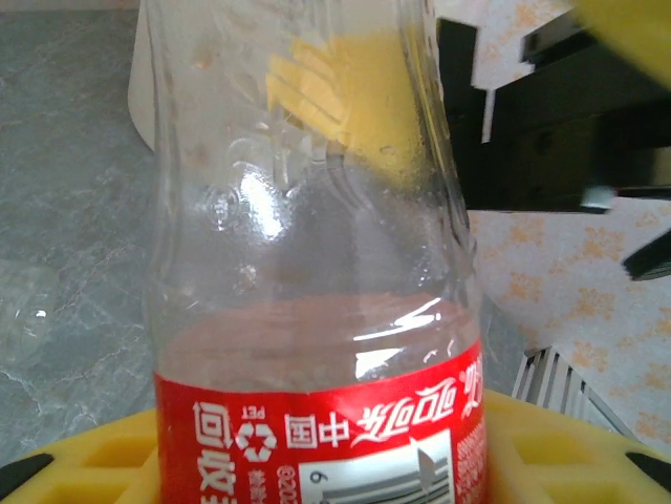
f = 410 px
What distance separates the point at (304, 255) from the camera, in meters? The depth is 0.065 m.
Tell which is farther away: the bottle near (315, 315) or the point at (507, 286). The point at (507, 286), it's more distant.
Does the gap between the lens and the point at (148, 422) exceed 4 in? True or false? false
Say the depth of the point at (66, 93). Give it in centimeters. Looks like 40.6 cm.
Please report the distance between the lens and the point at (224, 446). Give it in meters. 0.050 m, roughly.
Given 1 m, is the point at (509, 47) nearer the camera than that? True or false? true
